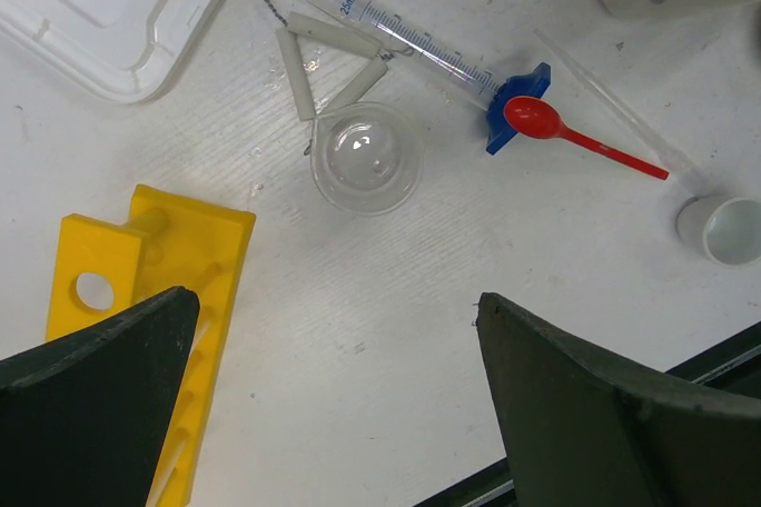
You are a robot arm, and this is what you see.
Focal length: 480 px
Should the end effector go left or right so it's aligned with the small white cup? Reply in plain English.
right

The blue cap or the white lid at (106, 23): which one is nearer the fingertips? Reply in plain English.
Looks like the blue cap.

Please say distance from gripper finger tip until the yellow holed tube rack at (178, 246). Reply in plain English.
The fingertips are 19.5 cm from the yellow holed tube rack.

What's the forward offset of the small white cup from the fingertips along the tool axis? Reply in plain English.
12.4 cm in the pointing direction.

